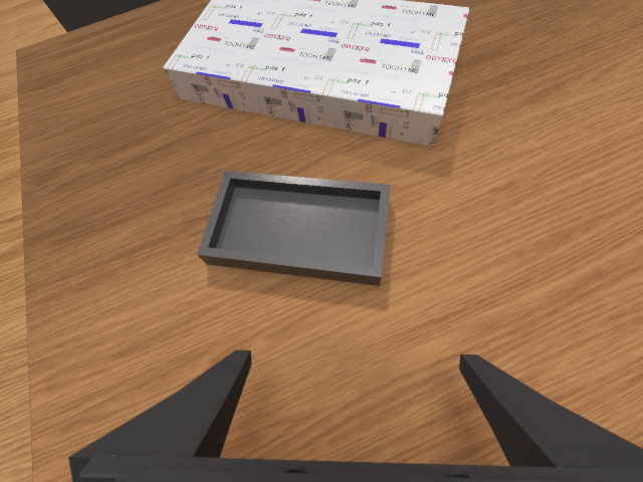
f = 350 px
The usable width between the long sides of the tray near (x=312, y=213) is 4.8 cm.
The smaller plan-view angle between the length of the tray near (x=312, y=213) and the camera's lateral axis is 9°.
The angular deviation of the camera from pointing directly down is 26°.
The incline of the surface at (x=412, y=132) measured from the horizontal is 90°.
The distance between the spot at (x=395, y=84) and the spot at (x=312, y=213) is 9.8 cm.
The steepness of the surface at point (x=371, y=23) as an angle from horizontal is 0°.
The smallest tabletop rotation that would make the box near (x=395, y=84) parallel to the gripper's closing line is 17°.
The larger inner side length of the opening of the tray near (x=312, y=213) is 9.4 cm.
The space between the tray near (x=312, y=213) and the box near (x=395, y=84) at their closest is 4.7 cm.
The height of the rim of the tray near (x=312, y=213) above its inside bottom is 1.0 cm.
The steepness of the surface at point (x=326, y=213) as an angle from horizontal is 0°.
